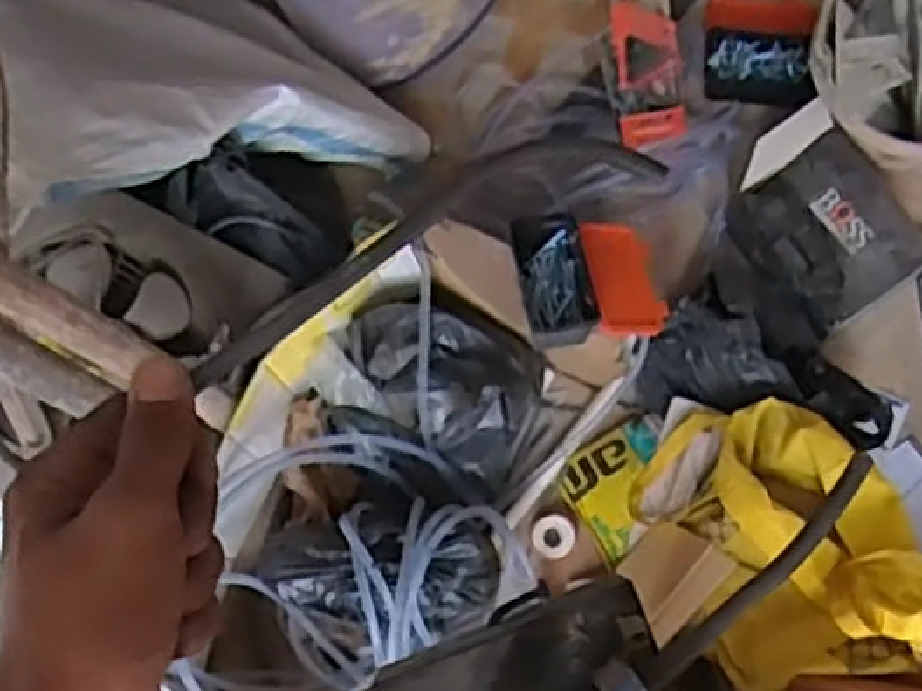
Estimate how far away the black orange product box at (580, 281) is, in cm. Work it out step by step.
Edges: (523, 304), (668, 305)
Actual span ~ 16.6 cm
Span in pixels = sqrt((668 - 523)**2 + (305 - 304)**2) = 145 px
Focal length ~ 1090 px
Depth = focal length * actual span / span in pixels = 1090 * 16.6 / 145 = 124.8 cm
